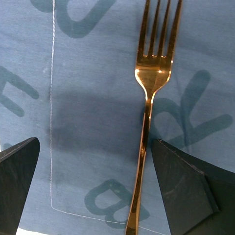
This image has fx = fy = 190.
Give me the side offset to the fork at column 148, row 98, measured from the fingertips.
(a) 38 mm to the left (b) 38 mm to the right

b

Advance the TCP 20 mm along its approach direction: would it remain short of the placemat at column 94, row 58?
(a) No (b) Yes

b

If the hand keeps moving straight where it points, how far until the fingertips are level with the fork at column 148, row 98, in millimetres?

16 mm

